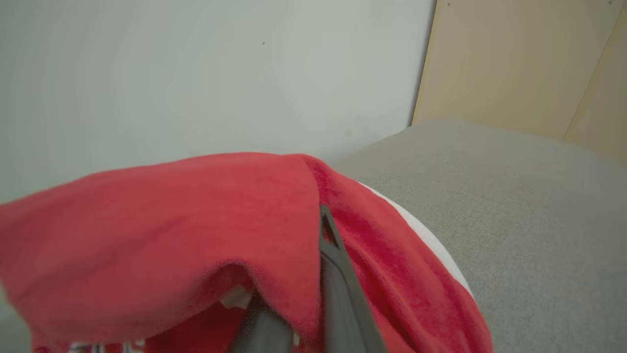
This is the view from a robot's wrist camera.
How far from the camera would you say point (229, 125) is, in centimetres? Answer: About 49.6cm.
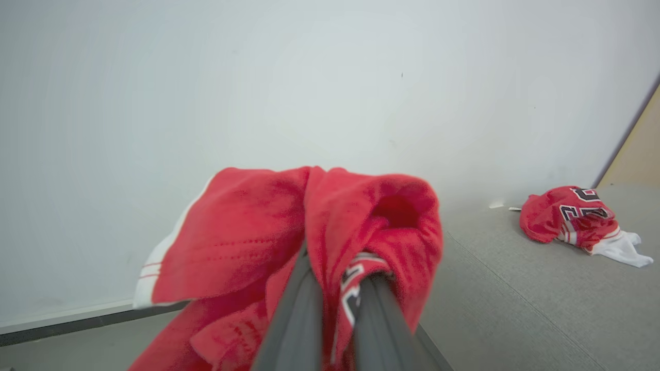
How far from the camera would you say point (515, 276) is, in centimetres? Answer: About 42.0cm.
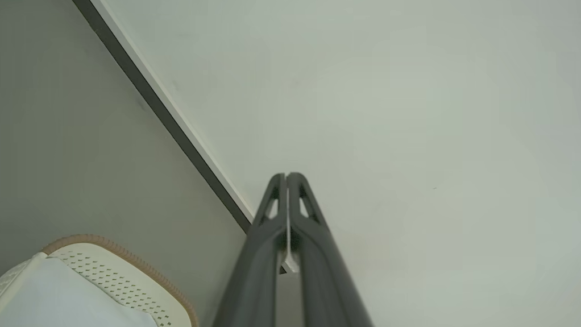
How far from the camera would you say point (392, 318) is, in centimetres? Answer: About 113.1cm.
